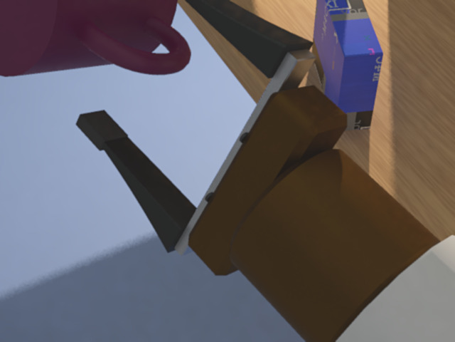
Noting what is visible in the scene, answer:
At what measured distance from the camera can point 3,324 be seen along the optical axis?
1.293 meters

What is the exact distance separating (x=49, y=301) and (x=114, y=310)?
0.109 metres

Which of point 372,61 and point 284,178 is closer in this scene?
point 284,178

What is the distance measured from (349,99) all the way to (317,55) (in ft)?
0.243

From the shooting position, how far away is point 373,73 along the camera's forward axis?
579 mm

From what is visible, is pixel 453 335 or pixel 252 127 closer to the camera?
pixel 453 335

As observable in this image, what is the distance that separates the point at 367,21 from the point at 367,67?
1.52 inches

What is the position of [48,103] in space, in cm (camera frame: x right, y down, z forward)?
(-35.9, -13.5, 163.1)

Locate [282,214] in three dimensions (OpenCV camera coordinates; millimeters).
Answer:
(21, 16, 304)

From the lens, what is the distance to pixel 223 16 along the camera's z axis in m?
0.328

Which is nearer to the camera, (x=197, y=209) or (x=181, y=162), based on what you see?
(x=197, y=209)

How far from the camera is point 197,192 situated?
1473 mm

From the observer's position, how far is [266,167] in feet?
1.054

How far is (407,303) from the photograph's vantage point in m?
0.278

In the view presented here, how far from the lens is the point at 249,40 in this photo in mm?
321

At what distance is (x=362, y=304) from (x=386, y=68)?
1.348ft

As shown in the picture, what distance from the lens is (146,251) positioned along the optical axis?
54.56 inches
